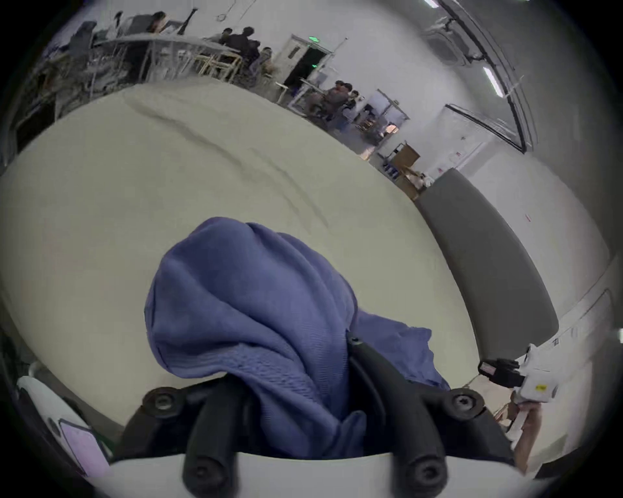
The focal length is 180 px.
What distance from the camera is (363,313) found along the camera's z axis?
0.338m

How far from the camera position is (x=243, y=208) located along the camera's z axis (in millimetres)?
313

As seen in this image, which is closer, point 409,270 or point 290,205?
point 290,205

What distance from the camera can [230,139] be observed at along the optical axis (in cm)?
41.2

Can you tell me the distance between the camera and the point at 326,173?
0.631m

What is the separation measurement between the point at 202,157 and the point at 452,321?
1.047 m

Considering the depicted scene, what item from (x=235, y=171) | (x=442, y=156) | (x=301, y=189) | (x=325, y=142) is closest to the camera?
(x=235, y=171)

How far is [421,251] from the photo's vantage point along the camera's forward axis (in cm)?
80.5

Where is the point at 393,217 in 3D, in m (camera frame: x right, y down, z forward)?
(0.383, -0.150, 0.811)

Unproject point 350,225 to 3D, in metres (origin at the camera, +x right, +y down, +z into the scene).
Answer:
(0.107, -0.068, 0.507)

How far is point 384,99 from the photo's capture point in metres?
4.829

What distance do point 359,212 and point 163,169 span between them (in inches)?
21.77

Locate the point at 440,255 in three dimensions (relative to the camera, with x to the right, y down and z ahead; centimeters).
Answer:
(89.1, 4.0, 108.5)

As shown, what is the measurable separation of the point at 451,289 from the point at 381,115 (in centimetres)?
709.9

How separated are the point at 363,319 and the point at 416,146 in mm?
8275

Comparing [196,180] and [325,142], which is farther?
[325,142]

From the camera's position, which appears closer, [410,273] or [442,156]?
[410,273]

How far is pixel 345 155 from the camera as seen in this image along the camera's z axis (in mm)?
1002

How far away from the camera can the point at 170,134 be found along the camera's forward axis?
0.294m

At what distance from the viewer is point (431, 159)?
627.2 centimetres

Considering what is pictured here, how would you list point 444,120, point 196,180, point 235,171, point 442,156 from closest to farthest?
point 196,180
point 235,171
point 444,120
point 442,156

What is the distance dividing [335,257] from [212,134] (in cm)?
44.8

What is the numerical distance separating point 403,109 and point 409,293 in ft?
24.942
